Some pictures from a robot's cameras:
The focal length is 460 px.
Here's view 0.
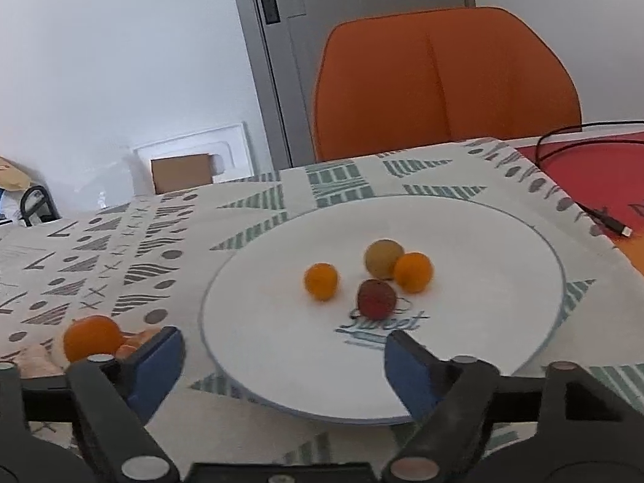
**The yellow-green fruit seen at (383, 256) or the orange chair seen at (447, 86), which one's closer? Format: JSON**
{"result": "yellow-green fruit"}

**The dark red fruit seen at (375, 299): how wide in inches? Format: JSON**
{"result_in": 0.9}

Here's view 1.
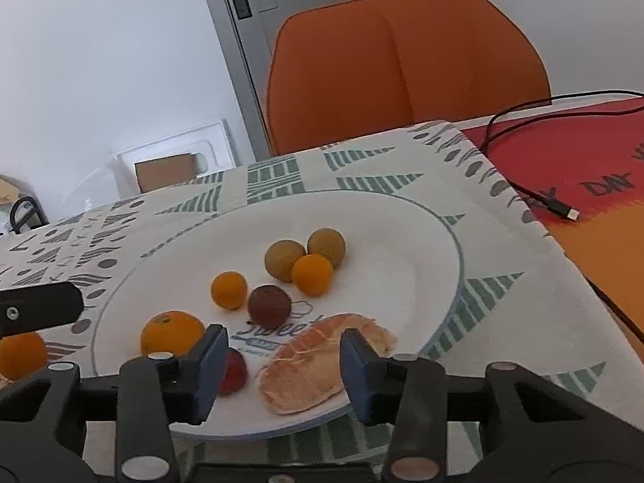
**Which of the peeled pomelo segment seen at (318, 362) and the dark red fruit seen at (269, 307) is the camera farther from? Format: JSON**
{"result": "dark red fruit"}

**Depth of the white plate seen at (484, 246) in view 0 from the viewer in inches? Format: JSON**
{"result_in": 10.8}

